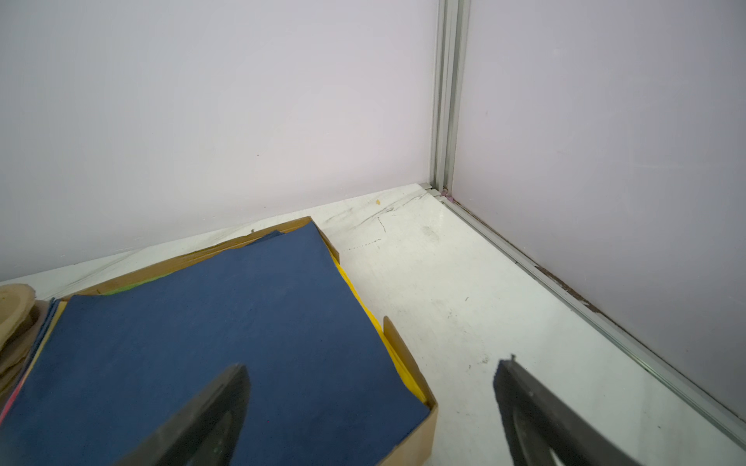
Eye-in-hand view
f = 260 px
Side offset from my fingertips to the navy napkin near column 225, row 330?
1: left by 9.9 cm
2: right by 9.9 cm

1

